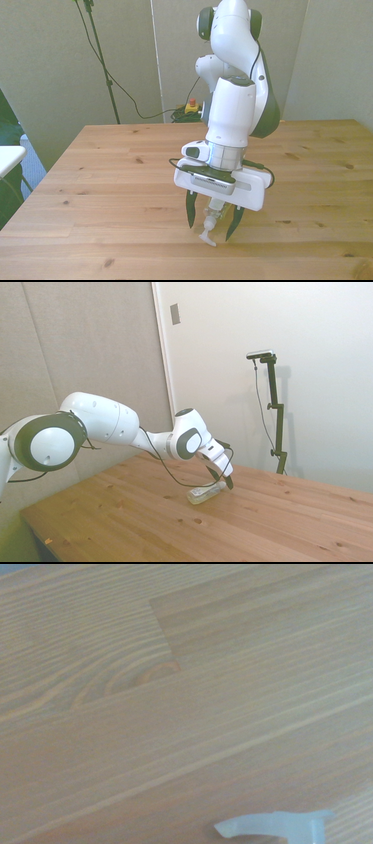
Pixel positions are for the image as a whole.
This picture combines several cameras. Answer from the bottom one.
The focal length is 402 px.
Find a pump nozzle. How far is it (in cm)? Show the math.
Pixel: (277, 828)
Opposite edges: (217, 831), (324, 831)
Size in the image = 324 - 217 = 107 px
True size ~ 3.9 cm
Depth = focal length * true size / size in the image = 402 * 3.9 / 107 = 14.7 cm
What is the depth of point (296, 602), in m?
0.208
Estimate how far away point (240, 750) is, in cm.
17.2
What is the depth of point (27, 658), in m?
0.186
